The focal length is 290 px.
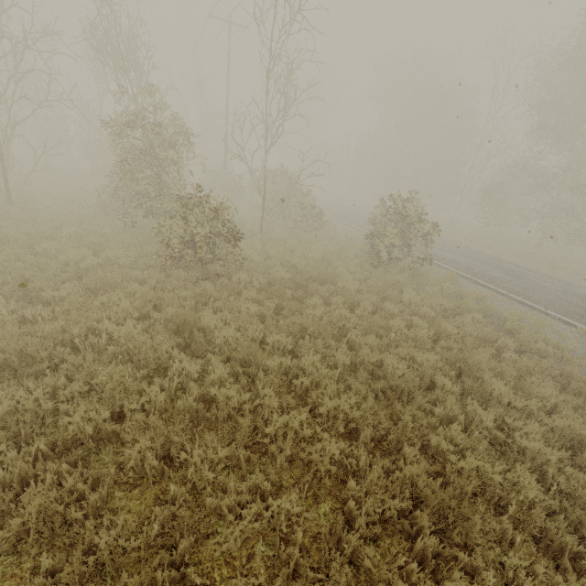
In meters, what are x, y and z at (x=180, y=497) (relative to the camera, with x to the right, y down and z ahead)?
(-1.33, 2.43, 3.47)

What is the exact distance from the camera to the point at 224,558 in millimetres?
3113

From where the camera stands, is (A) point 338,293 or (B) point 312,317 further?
(A) point 338,293

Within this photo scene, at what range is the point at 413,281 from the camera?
438 inches

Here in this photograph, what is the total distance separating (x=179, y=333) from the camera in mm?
6141

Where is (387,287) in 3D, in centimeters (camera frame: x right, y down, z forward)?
(320, -20, 989)

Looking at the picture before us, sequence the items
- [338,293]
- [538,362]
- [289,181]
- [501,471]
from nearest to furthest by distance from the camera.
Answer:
1. [501,471]
2. [538,362]
3. [338,293]
4. [289,181]

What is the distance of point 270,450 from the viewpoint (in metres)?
4.19

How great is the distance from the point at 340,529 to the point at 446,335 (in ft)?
19.9

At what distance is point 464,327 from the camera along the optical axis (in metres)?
8.48

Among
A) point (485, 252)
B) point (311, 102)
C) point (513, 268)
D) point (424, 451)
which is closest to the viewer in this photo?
point (424, 451)

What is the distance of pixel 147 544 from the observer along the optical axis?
3092 mm

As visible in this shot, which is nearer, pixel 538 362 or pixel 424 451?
pixel 424 451

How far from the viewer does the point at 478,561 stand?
326 centimetres

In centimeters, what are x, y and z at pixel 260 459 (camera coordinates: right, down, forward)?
(-47, 238, 420)

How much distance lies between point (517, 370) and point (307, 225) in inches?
541

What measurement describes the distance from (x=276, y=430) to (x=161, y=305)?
4.41m

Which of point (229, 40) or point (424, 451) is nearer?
point (424, 451)

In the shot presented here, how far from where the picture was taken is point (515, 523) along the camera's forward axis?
3924 mm

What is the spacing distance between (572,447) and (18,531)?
8073mm

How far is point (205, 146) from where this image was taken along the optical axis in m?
34.8
